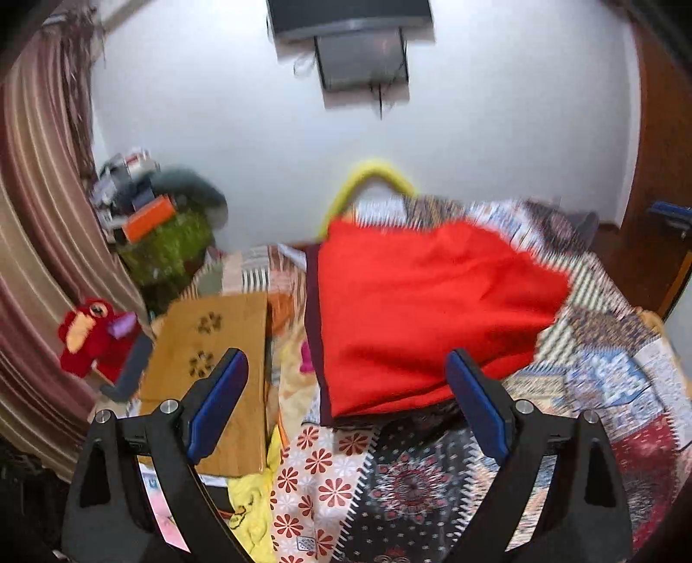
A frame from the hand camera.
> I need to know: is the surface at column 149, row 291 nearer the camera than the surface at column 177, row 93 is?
Nope
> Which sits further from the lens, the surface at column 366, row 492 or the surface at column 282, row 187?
The surface at column 282, row 187 is further away.
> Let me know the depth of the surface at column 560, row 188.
46.3 in from the camera.
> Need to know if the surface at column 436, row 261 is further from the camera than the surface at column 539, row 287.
Yep
